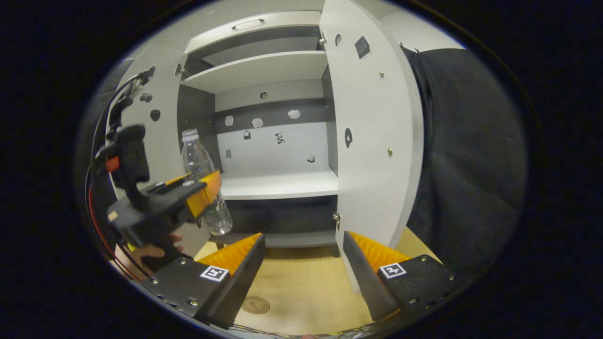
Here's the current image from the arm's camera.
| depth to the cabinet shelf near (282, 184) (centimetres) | 45.7 |
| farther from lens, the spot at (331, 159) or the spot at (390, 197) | spot at (331, 159) |
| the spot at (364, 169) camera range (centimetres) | 22.3 |
